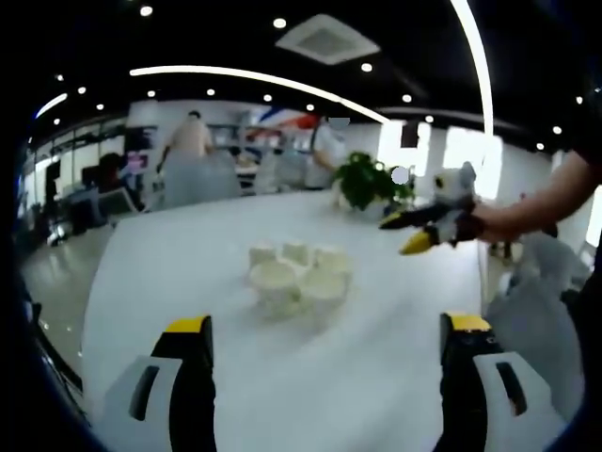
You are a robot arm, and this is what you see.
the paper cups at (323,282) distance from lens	0.302 m
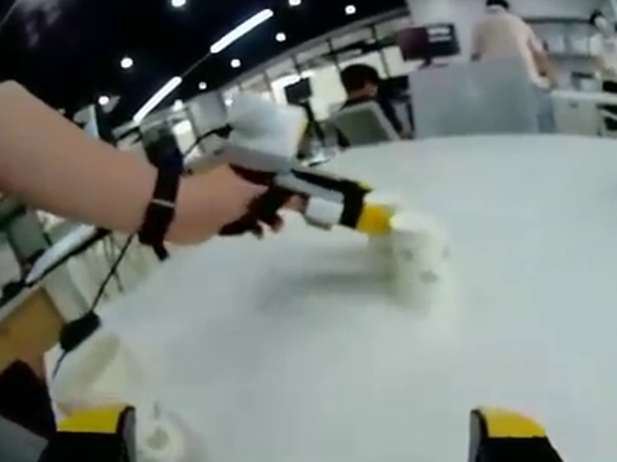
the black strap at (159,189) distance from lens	0.260 m
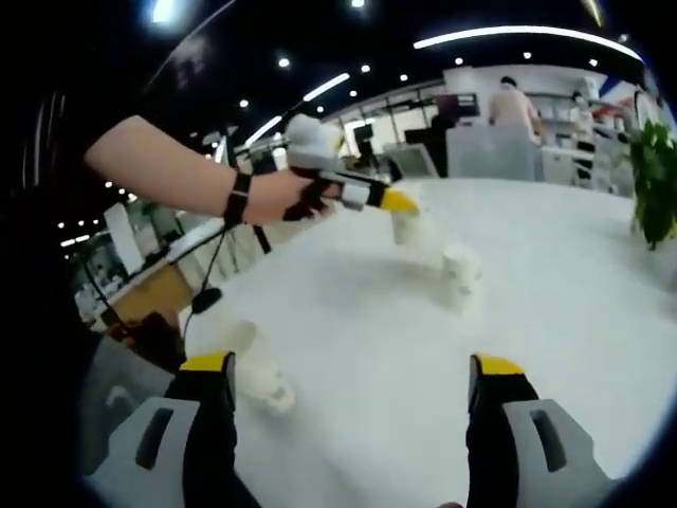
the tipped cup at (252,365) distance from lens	0.169 m
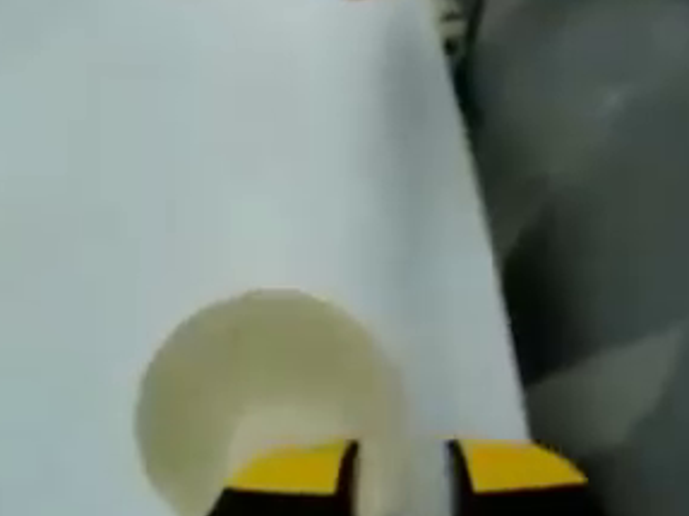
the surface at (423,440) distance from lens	0.217 m
